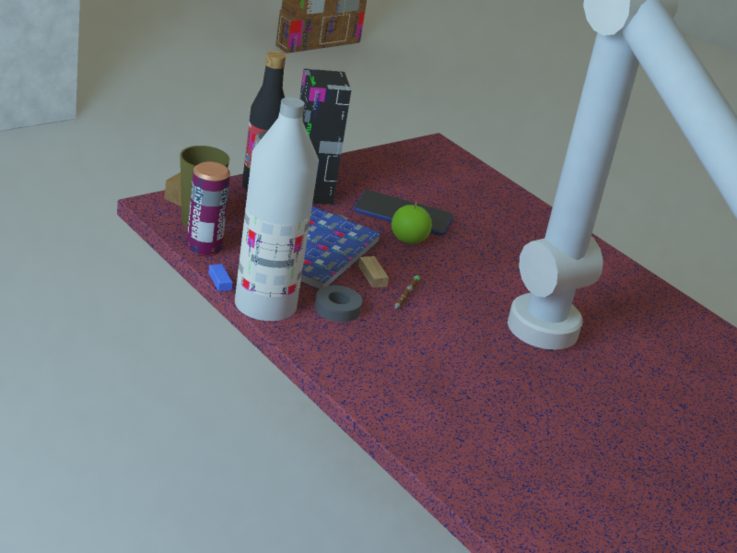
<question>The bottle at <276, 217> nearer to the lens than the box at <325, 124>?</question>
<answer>Yes.</answer>
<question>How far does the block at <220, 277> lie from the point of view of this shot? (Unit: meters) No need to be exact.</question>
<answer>Around 1.8 m.</answer>
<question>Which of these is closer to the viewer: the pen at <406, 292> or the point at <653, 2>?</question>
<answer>The point at <653, 2>.</answer>
